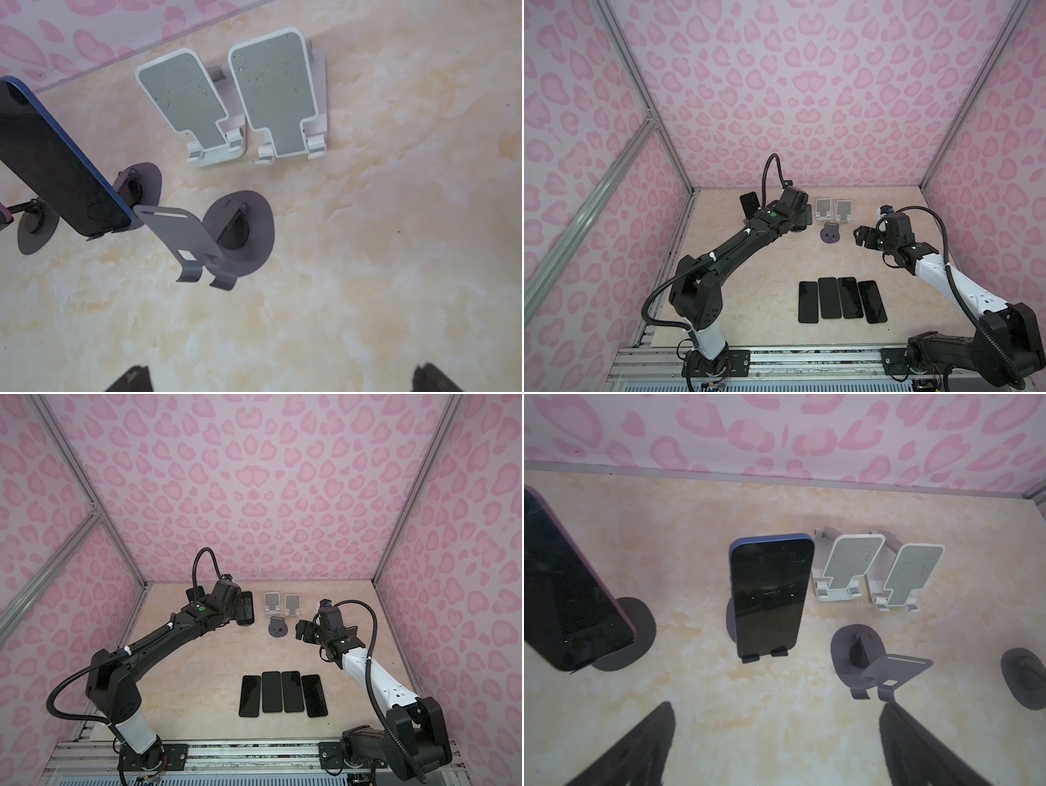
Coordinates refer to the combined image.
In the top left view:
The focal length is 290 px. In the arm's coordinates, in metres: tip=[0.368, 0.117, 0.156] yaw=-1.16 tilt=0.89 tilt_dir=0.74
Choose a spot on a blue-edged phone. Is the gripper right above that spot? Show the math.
Blue-edged phone: pixel (44, 159)
Spot straight below the gripper: (346, 353)
Gap right in the picture ~ -0.231 m
Gap up in the picture ~ 0.149 m
Picture right, in the arm's axes = (cos(yaw), sin(yaw)) = (cos(-1.16), sin(-1.16)) = (0.399, -0.917)
Picture up, in the arm's axes = (-sin(yaw), cos(yaw)) = (0.917, 0.399)
Move = gap right * picture right + gap up * picture up = -0.231 * (0.399, -0.917) + 0.149 * (0.917, 0.399) = (0.044, 0.271) m
Goal = tip + move = (0.368, 0.117) + (0.044, 0.271) = (0.412, 0.388) m
Length of the move = sqrt(0.044**2 + 0.271**2) = 0.275 m
Lined up (within 0.02 m)? 0.275 >= 0.02, so no
